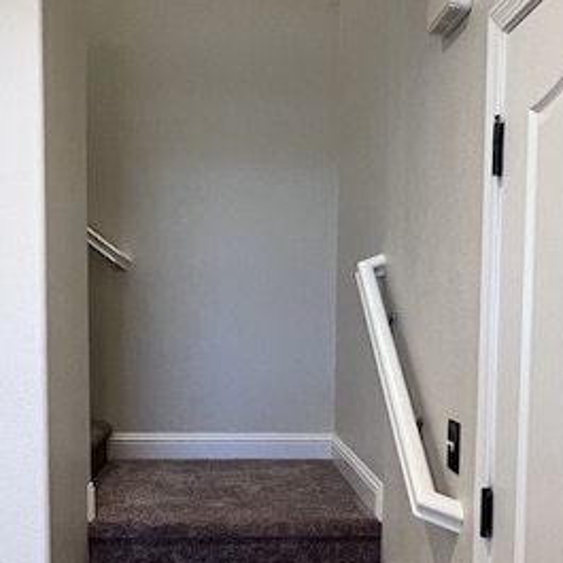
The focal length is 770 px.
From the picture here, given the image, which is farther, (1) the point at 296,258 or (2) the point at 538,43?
(1) the point at 296,258

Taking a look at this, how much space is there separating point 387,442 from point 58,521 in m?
1.09

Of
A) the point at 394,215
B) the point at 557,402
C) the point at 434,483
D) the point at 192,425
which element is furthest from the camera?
the point at 192,425

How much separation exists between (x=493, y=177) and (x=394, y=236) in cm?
96

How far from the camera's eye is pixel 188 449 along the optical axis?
3.74 metres

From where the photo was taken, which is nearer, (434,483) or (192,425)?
(434,483)

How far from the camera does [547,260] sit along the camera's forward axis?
1343mm

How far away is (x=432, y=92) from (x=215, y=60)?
6.56ft

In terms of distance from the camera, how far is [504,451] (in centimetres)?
148

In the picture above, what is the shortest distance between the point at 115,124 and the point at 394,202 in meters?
1.80

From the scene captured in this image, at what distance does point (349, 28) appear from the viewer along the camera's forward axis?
3.62 metres

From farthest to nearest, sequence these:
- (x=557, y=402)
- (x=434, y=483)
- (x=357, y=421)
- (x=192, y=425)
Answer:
(x=192, y=425), (x=357, y=421), (x=434, y=483), (x=557, y=402)

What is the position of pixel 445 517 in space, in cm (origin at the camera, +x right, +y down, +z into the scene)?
(37, 54, 171)

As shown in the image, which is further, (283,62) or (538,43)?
(283,62)

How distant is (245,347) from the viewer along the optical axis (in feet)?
12.5

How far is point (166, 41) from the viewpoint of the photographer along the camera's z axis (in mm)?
3876

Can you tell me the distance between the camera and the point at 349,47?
3.58m

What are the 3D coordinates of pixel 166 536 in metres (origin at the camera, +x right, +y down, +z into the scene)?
(-0.39, 0.88, 2.54)

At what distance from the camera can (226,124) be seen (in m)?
3.88

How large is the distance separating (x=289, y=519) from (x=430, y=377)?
897 millimetres

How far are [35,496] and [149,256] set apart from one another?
6.46 feet

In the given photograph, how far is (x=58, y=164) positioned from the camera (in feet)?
7.20

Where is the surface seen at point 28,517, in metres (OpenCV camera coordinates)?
(-0.67, 0.62, 1.94)
